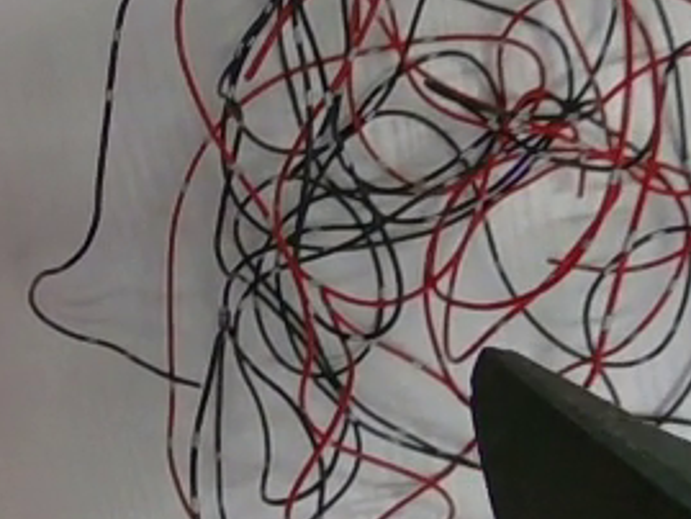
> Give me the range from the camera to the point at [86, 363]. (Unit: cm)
The camera is 27.2 cm from the point at [86, 363].
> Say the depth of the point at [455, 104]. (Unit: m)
I'd estimate 0.270 m.
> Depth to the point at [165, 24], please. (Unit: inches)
Roughly 10.3 in from the viewpoint.
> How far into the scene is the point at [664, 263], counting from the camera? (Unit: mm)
Roughly 281 mm from the viewpoint.
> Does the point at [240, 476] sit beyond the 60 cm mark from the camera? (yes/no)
no
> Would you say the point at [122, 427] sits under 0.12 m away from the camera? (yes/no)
no
